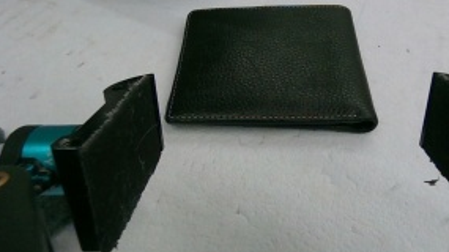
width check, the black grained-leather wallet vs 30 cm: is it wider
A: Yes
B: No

B

